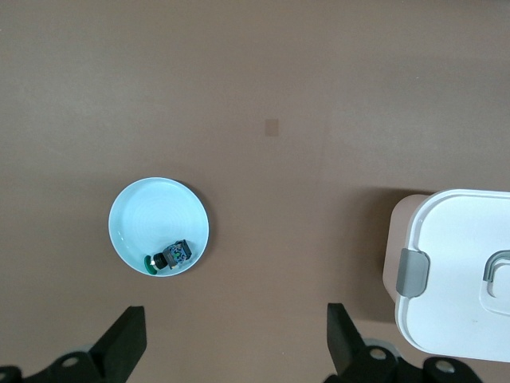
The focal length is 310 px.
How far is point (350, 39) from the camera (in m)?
0.525
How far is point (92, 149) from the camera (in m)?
0.567
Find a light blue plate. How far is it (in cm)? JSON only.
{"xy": [151, 212], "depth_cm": 57.5}
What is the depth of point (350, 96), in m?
0.537
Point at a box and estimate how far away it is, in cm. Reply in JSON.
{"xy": [454, 271], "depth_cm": 41.4}
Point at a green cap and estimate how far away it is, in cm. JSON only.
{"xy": [168, 256], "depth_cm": 55.4}
